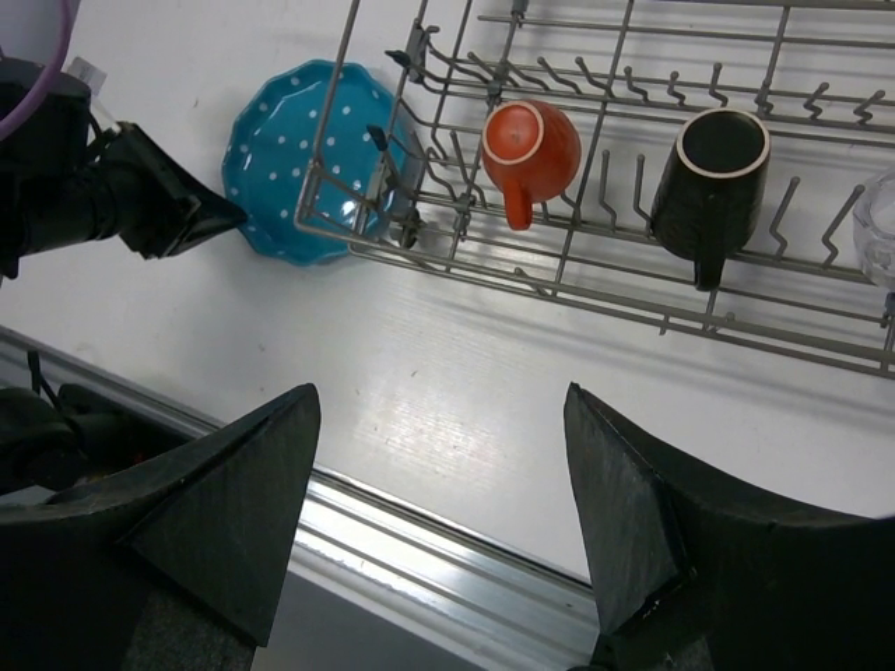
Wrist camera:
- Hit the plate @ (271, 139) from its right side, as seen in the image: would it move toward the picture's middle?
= no
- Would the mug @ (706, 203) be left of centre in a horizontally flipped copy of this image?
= yes
